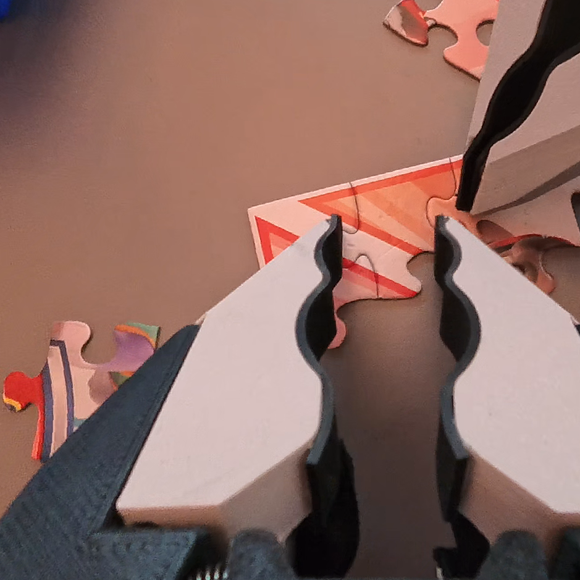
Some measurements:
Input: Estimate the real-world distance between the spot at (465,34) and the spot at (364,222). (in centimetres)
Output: 7.4
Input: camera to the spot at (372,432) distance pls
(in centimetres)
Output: 14.5
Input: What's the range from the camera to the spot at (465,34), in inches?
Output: 6.2
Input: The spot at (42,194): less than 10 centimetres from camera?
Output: no
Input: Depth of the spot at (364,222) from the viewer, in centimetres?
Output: 15.5
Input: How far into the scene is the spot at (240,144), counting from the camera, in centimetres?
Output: 16.8
